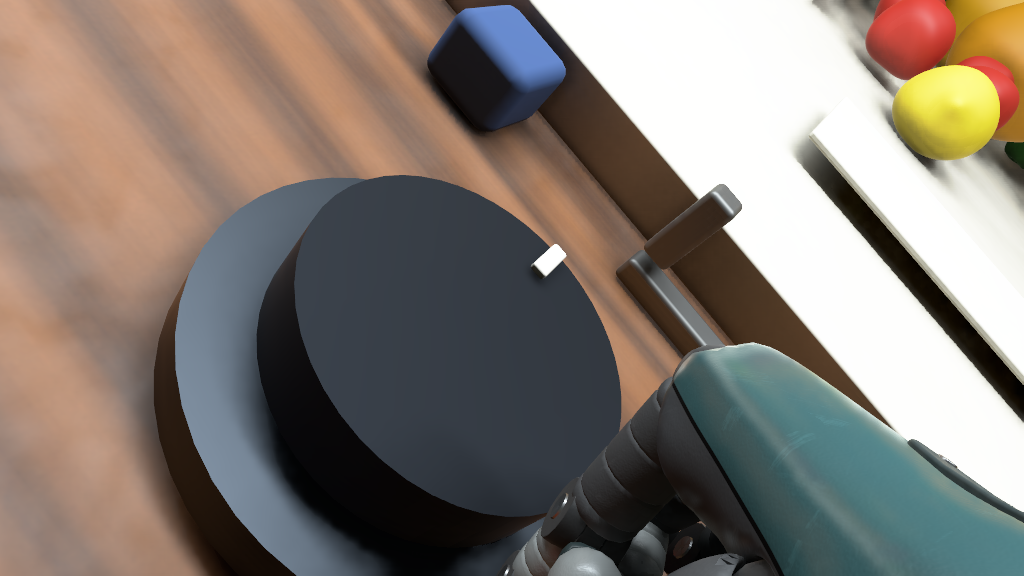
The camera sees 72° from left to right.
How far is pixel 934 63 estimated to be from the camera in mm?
829

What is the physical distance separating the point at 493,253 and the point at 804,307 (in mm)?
213

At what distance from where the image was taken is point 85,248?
0.644ft

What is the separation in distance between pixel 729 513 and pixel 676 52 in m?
0.417

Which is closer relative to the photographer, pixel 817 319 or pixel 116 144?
pixel 116 144

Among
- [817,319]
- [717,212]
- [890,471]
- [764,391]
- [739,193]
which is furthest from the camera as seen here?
[739,193]

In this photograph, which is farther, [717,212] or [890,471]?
[717,212]

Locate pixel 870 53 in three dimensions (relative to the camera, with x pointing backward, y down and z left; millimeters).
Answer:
(-861, -286, -437)

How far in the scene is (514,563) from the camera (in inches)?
6.53

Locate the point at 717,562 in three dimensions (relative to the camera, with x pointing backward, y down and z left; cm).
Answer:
(-9.6, 3.7, -2.8)

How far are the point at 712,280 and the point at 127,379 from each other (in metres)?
0.285

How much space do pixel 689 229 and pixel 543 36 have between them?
13.6cm

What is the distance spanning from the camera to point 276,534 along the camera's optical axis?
0.166 m

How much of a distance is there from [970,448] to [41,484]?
0.441 m

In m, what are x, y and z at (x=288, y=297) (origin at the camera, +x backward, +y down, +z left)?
(-0.175, 0.002, 0.055)

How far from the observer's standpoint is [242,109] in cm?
26.1

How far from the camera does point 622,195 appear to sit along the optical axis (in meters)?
0.386

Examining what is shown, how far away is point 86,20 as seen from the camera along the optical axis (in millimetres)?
240

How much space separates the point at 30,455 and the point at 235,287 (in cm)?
6.1

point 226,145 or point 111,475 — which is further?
point 226,145

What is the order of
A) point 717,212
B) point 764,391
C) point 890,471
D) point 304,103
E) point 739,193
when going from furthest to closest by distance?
point 739,193 → point 717,212 → point 304,103 → point 764,391 → point 890,471

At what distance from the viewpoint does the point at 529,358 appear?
21.0 centimetres

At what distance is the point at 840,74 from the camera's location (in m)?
0.754
